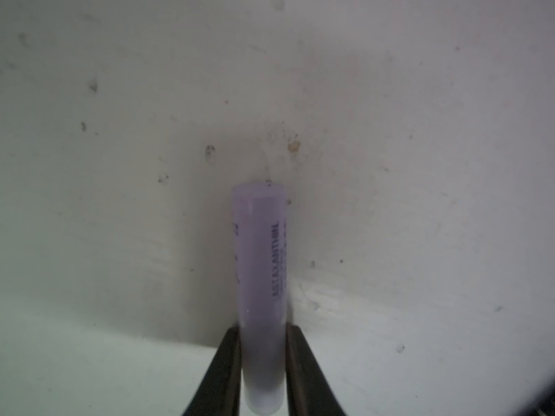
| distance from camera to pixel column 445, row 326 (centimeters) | 10.6 |
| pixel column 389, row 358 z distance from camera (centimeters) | 10.9 |
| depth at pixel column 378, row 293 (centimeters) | 9.7 |
